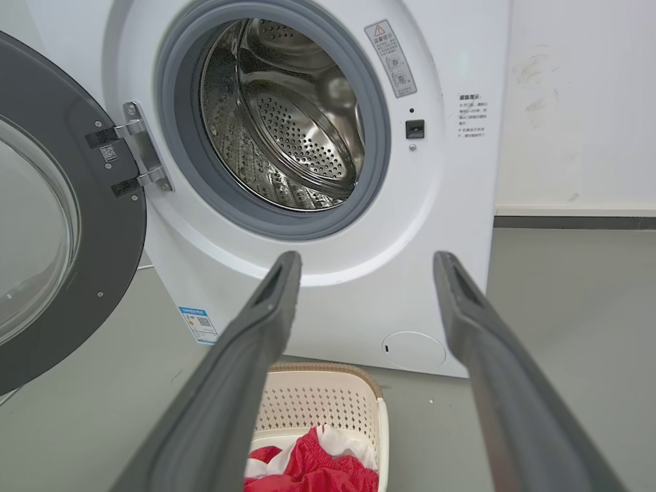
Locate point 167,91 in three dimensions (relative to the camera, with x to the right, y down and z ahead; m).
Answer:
(-0.225, -0.218, 0.493)

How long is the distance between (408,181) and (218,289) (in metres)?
0.42

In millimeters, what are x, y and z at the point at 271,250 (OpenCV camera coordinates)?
(-97, 7, 591)

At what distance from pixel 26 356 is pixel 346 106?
0.72 metres

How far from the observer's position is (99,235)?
51.1 centimetres

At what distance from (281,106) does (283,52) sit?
0.12m

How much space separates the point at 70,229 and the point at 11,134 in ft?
0.42

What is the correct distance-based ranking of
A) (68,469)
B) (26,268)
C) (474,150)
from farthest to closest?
(68,469)
(26,268)
(474,150)

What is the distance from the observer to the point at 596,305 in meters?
0.71

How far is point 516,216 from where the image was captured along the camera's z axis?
99.5cm

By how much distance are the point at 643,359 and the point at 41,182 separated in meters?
1.02

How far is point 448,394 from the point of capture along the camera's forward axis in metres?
0.62

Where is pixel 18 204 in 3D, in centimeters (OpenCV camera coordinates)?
(-37.8, -5.1, 43.6)

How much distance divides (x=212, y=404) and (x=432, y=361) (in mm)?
606

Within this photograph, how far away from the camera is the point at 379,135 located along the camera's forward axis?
421mm

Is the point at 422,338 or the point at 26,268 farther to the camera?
the point at 422,338

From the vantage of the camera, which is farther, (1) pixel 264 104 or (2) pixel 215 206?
(1) pixel 264 104

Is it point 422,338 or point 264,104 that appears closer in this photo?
point 422,338

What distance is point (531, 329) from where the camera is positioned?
0.70 m

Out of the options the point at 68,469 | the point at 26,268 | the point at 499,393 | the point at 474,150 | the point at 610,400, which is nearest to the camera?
the point at 499,393

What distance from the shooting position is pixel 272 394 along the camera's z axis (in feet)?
1.92

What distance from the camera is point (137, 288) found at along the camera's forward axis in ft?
3.69

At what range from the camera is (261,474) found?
49.1cm
